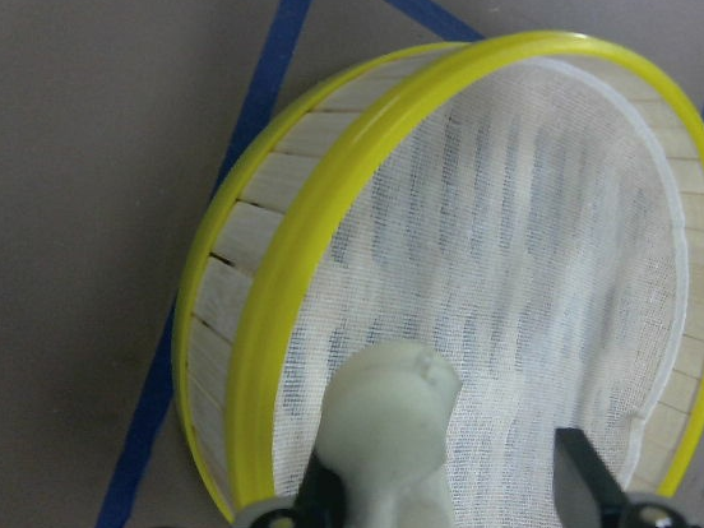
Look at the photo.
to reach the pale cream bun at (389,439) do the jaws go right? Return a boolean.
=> false
